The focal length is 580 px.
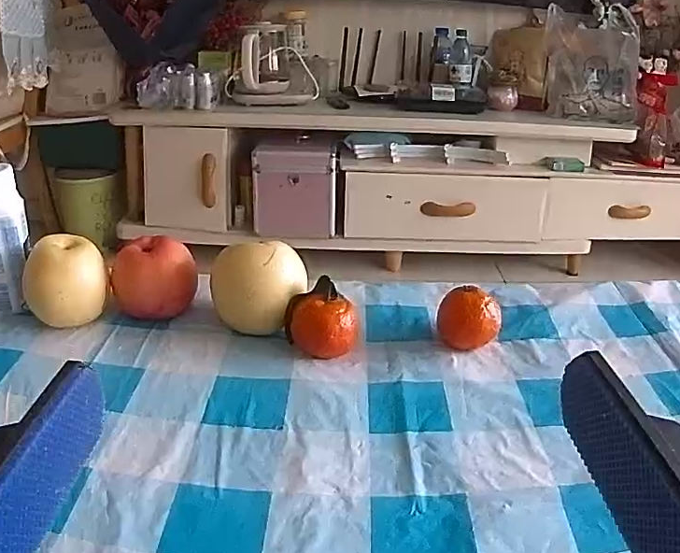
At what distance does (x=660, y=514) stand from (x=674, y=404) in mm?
370

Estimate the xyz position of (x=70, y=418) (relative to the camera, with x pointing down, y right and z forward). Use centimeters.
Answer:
(2.8, -5.0, 9.7)

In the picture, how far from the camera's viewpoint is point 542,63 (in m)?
1.51

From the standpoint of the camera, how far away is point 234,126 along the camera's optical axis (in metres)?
1.44

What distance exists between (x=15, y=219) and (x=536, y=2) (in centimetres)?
158.1

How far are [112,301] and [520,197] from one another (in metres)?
1.22

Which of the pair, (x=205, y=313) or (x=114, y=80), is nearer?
(x=205, y=313)

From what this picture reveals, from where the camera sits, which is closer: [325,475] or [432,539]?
[432,539]

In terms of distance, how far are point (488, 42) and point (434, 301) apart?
136.0cm

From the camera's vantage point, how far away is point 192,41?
1.49 meters

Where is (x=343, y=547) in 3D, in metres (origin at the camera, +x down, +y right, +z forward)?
(0.145, 0.002, 0.281)

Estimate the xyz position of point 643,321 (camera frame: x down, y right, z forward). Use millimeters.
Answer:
(50, 284, 485)

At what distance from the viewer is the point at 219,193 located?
150.8 centimetres

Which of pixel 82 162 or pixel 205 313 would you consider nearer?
pixel 205 313

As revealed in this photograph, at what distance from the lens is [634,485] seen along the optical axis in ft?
0.27

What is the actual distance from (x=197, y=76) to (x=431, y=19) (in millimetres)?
730

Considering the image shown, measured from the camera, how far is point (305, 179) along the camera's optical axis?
56.96 inches

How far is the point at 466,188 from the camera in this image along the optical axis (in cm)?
147.3

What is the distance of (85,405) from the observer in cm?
10.4

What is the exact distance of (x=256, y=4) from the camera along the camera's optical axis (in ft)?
5.11

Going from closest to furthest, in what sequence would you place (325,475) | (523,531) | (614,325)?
(523,531), (325,475), (614,325)

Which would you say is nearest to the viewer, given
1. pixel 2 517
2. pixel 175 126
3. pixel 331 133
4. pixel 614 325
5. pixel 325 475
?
pixel 2 517

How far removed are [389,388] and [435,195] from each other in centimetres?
113.3
